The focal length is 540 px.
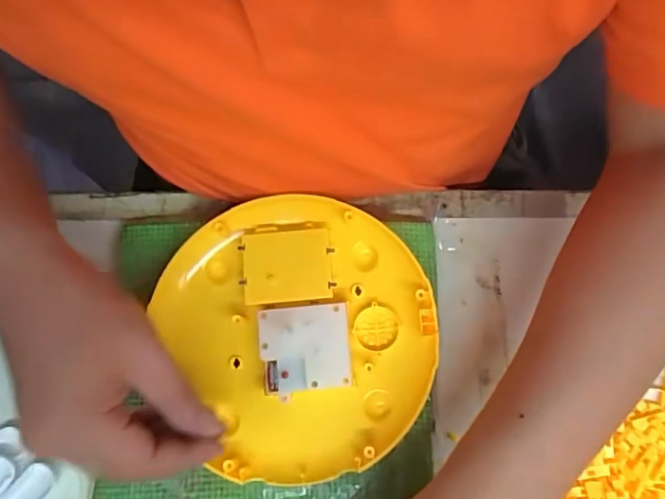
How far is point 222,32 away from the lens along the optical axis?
0.805ft

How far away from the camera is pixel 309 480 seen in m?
0.338

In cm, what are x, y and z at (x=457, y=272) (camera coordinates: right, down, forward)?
(9.3, 1.8, 38.8)

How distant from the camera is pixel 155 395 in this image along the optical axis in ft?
0.926

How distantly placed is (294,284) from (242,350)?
0.059 meters

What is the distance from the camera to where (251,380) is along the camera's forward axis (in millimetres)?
363

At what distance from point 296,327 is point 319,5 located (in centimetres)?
19.1

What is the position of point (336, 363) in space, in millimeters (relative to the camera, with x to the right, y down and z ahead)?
(3, 72, 336)

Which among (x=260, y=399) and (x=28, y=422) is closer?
(x=28, y=422)

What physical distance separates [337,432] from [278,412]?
0.135 ft

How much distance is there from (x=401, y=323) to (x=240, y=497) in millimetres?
157

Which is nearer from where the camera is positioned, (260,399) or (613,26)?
(613,26)

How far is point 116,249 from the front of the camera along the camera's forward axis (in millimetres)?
413

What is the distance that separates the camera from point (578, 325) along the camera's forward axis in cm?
26.2

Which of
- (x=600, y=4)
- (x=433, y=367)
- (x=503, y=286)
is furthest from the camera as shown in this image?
(x=503, y=286)

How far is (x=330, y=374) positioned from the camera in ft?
1.098

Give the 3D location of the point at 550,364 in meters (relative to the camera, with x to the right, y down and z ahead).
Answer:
(0.111, 0.059, 0.260)

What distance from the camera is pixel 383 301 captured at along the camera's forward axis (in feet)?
1.194

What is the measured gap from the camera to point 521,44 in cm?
25.9

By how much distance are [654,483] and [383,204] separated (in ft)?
0.887

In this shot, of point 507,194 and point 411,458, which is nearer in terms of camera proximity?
point 411,458

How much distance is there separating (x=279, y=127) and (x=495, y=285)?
19.3cm

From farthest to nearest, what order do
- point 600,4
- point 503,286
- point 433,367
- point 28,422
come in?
point 503,286
point 433,367
point 28,422
point 600,4
